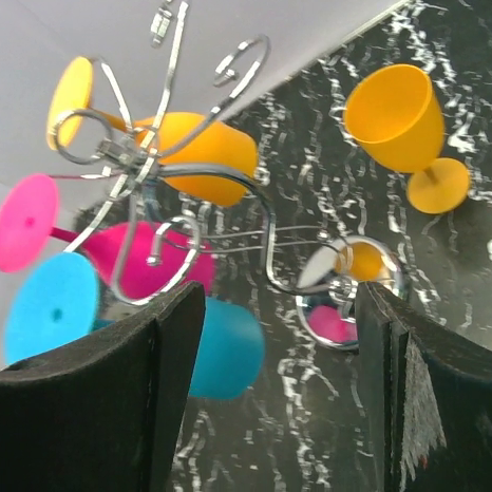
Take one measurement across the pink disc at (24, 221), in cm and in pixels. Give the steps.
Real size: about 7.4 cm
Edge pixels: (1, 269), (47, 176)
Size in pixels = sqrt((47 - 1)^2 + (269 - 176)^2) = 104 px
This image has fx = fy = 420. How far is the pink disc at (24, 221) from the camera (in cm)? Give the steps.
Distance from the camera = focal length * real size / size in pixels = 420 * 7.4 / 104 = 29.9 cm
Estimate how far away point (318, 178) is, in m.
0.61
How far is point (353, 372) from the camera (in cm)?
47.4
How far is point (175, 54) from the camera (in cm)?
26.8
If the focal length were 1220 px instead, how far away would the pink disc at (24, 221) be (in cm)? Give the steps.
Distance from the camera = focal length * real size / size in pixels = 1220 * 7.4 / 104 = 86.8 cm
